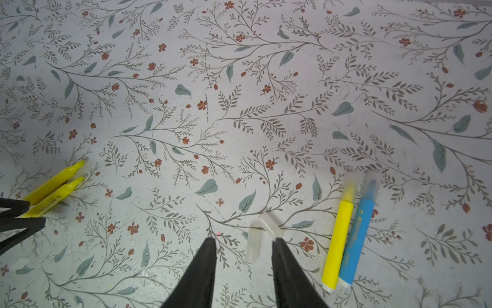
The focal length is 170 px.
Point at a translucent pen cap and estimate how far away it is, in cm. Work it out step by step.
Position in the image: (351, 177)
Edge pixels: (347, 201), (352, 172)
Size in the image = √((352 - 347)² + (201 - 172)²) = 29 px
Real size ≈ 3.7 cm
Distance from the camera = focal length × real size / size in the image = 170 × 3.7 / 29 = 21.7 cm
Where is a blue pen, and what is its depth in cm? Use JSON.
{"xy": [373, 176], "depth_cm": 22.1}
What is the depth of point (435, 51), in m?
0.258
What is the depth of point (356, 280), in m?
0.209
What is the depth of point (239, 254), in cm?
23.0
